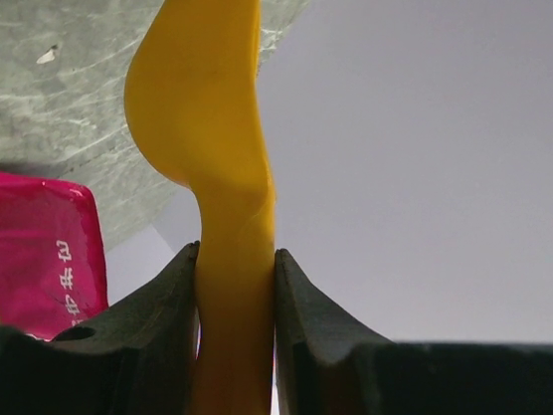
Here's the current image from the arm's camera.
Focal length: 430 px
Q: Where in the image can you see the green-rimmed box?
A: This image doesn't seem to have a green-rimmed box in it.
Q: Locate the pouch and estimate the distance from the camera (inches).
A: (36, 249), 11 inches
Q: Where along the depth axis is the spot at pixel (186, 30), counting from the camera? Roughly is fine. Tell me briefly.
A: About 4 inches from the camera.
Q: Locate an orange-yellow scoop and estimate the distance from the camera (inches).
A: (220, 159), 5 inches
Q: Work out how far the spot at pixel (172, 98) is from the camera's viewpoint. Roughly is fine. Tell me briefly.
A: 4 inches or so.
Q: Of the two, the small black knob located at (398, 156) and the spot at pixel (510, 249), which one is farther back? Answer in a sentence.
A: There isn't a small black knob in this view.
